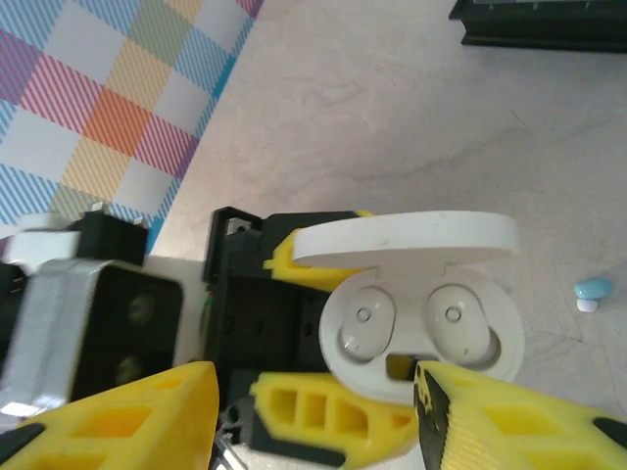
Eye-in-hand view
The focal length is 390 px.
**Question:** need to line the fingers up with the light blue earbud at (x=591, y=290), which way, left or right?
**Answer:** Right

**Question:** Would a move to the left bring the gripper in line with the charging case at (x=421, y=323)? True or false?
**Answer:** False

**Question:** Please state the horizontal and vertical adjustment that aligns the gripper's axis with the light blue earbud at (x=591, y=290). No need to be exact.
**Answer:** 20 cm right, 8 cm down

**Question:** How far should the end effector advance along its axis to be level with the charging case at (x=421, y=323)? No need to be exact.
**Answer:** Around 2 cm

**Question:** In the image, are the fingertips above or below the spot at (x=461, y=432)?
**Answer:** Above

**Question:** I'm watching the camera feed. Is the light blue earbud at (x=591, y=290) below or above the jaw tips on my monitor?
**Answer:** Above

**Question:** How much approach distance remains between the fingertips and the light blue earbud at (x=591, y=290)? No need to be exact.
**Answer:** Around 16 cm

